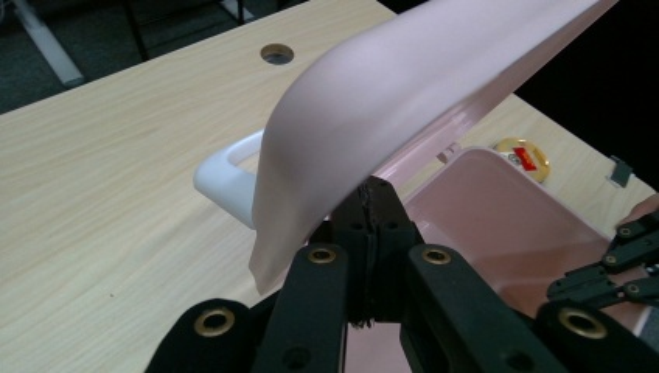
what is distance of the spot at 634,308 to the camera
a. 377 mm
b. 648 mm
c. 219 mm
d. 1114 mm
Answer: c. 219 mm
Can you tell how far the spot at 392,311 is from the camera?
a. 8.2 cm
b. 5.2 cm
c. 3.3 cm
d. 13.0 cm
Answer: a. 8.2 cm
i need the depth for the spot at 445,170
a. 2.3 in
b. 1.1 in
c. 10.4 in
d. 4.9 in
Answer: c. 10.4 in
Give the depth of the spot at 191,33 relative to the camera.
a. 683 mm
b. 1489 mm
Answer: b. 1489 mm
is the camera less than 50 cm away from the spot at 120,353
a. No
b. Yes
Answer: b. Yes
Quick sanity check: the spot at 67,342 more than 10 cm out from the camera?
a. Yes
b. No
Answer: a. Yes
